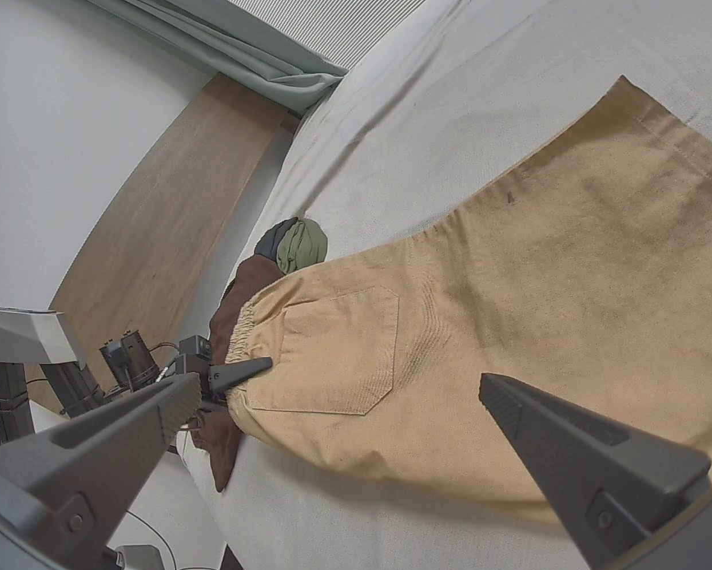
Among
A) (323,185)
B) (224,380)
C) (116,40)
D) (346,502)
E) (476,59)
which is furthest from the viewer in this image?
(116,40)

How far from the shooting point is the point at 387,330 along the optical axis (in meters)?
0.25

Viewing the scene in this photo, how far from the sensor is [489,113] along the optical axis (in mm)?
290

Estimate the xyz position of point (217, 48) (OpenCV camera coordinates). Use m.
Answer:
(-0.576, -0.957, 0.896)

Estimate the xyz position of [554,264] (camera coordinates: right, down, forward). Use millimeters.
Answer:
(135, -10, 181)

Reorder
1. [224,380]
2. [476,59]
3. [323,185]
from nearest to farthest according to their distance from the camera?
[224,380] < [476,59] < [323,185]

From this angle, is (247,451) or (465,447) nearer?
(465,447)

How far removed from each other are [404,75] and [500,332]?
0.59 meters

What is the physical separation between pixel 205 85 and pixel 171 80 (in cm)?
16.1

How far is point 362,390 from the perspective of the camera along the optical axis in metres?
0.23

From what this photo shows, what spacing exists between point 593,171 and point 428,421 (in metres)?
0.21

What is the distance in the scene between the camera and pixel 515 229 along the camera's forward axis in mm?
210

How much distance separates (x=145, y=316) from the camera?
2.583 ft

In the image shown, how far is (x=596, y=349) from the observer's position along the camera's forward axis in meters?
0.15

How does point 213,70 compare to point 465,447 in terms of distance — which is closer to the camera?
point 465,447

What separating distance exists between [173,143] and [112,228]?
40.0 centimetres

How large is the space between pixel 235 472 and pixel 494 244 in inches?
19.35

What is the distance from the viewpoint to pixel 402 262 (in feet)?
0.92

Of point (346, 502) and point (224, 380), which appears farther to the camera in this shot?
point (224, 380)

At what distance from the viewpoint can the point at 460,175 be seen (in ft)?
0.98

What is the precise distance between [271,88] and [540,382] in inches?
52.29

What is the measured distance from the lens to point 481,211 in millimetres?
238

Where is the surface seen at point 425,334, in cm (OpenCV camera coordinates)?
(5.4, 3.9, 23.0)
